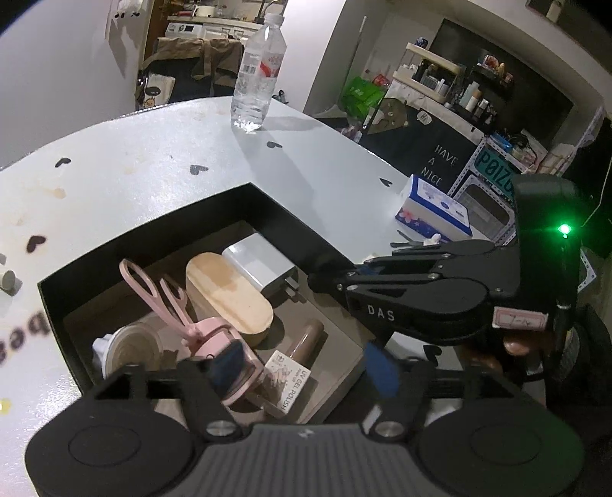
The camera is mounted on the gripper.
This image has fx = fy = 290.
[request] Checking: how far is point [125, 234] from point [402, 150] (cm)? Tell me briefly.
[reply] About 163.1cm.
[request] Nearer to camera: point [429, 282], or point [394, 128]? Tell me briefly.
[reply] Pretty sure it's point [429, 282].
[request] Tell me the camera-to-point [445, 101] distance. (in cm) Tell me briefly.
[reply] Looks like 118.1cm.
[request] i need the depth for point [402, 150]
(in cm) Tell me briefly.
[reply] It's 146.3cm away.
